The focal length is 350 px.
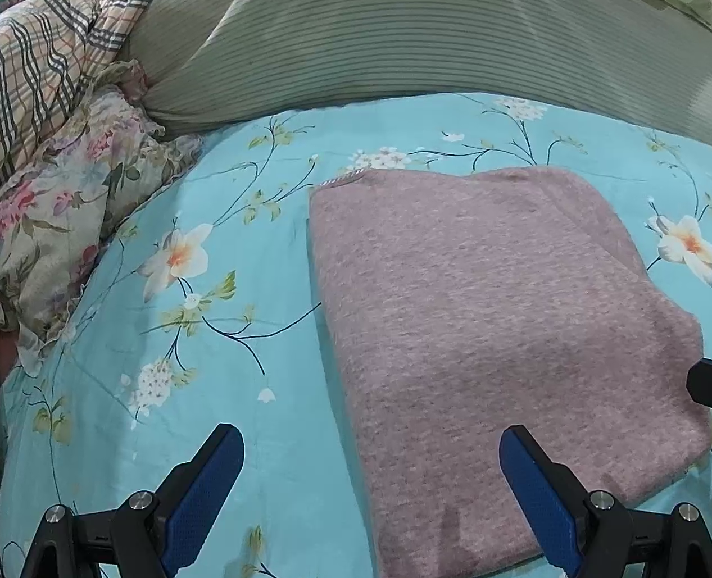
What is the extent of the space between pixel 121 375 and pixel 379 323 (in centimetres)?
24.4

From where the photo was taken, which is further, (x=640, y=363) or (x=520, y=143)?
(x=520, y=143)

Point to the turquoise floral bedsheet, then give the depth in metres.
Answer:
(163,381), 0.247 metres

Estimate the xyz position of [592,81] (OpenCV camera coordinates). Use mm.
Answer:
(360, -344, 379)

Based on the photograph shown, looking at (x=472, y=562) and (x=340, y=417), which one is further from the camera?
(x=340, y=417)

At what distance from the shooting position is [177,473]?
0.256 feet

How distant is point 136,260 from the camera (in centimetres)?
36.6

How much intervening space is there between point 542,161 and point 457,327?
0.291 metres

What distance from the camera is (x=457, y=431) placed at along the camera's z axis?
0.517 feet

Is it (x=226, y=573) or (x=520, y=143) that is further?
(x=520, y=143)

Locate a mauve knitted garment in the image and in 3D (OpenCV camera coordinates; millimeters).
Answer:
[485, 347], at (70, 30, 175)

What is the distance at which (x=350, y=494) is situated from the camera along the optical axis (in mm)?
175

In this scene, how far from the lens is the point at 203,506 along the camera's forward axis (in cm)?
7.6

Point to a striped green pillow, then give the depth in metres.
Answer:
(405,39), 0.392 metres

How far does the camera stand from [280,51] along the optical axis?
41.1 cm

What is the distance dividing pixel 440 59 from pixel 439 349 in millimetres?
439

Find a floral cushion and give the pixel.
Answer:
(58, 222)

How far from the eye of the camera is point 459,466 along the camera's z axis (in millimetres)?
149

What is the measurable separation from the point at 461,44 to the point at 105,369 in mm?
584

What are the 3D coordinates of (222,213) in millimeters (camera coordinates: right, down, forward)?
(-155, -91, 376)

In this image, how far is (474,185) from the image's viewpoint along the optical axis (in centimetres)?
28.1
